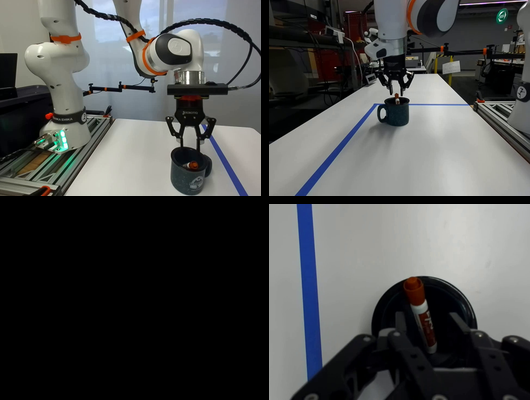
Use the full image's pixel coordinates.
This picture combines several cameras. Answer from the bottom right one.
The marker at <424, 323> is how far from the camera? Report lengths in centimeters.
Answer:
21.4
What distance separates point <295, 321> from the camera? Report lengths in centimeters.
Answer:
29.2
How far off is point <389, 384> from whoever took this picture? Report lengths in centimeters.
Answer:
28.4
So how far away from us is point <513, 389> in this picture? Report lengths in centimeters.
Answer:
7.6
